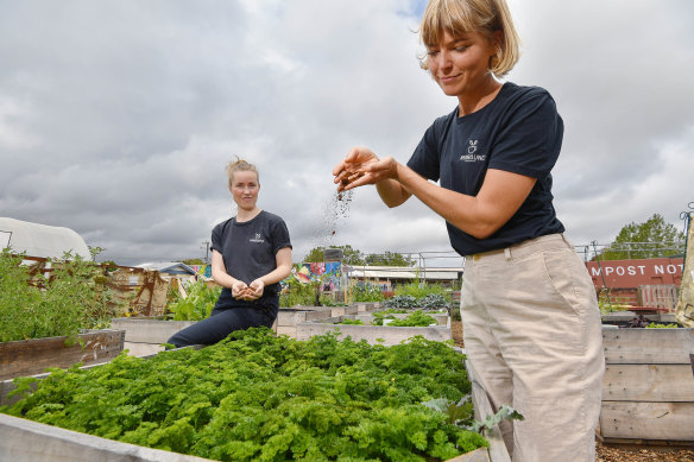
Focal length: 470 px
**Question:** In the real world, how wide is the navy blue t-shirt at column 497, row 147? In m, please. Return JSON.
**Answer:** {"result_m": 0.45}

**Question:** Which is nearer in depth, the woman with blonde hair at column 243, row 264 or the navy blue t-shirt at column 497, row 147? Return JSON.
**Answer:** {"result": "navy blue t-shirt"}

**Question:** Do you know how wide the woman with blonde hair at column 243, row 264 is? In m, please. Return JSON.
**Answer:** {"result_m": 0.41}

